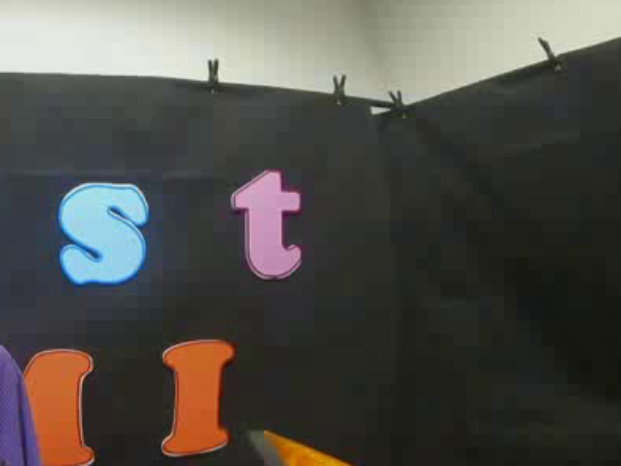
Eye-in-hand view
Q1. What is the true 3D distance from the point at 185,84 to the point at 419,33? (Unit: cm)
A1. 135.1 centimeters.

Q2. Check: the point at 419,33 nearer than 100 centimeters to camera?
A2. No.

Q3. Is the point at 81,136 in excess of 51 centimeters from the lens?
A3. Yes.

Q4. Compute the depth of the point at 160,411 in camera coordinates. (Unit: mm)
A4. 1046 millimeters.

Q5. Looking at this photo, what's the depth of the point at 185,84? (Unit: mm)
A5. 1269 millimeters.

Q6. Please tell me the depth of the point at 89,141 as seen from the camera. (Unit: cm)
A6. 108.1 centimeters.

